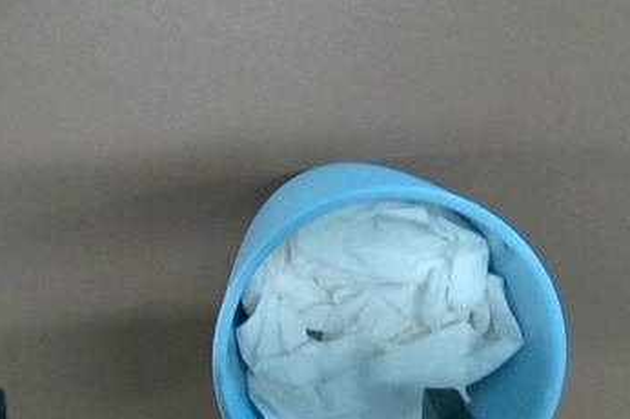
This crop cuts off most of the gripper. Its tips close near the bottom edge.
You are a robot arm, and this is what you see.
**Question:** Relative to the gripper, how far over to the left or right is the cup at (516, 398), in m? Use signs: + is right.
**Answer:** +0.072

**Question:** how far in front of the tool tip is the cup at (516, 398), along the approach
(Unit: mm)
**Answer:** 6

